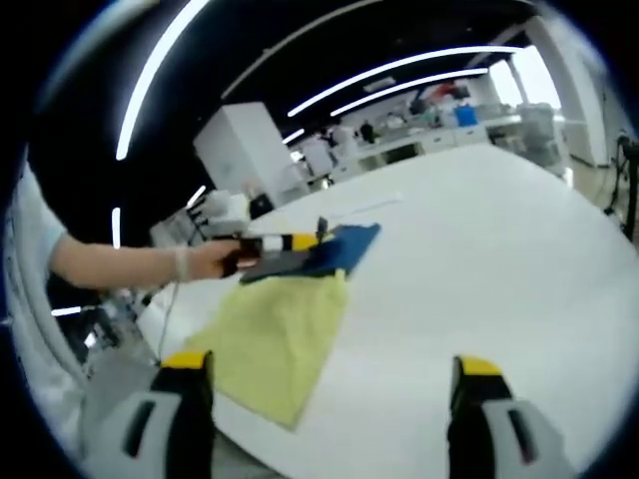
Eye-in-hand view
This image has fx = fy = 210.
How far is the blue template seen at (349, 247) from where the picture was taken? 15.5 inches
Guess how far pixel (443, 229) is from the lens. 12.1 inches
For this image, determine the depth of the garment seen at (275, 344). 10.1 inches
